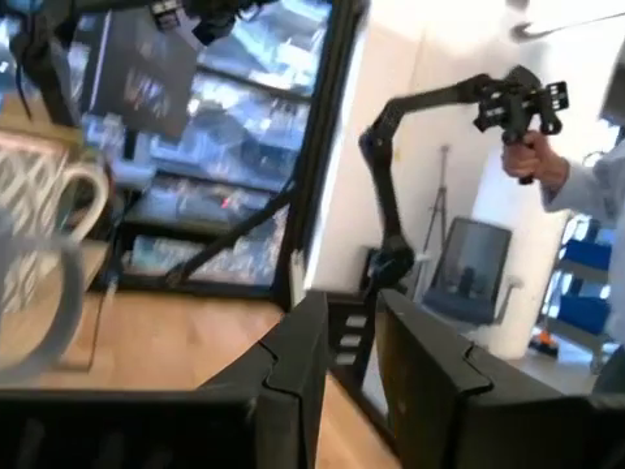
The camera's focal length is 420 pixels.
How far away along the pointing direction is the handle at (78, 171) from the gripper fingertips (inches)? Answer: 7.5 in
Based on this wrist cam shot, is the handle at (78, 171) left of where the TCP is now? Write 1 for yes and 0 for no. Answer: 1
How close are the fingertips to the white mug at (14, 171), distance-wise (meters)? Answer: 0.225 m
